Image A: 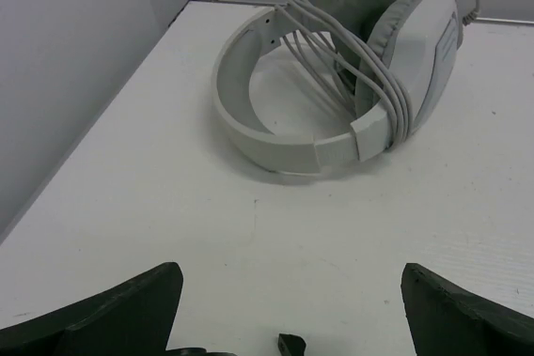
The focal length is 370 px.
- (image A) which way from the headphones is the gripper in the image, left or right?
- left
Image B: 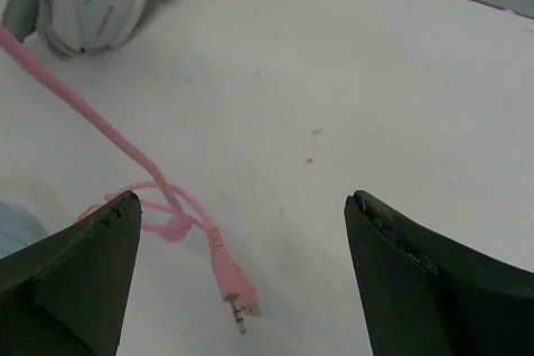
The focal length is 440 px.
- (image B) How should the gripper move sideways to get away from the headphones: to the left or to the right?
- right
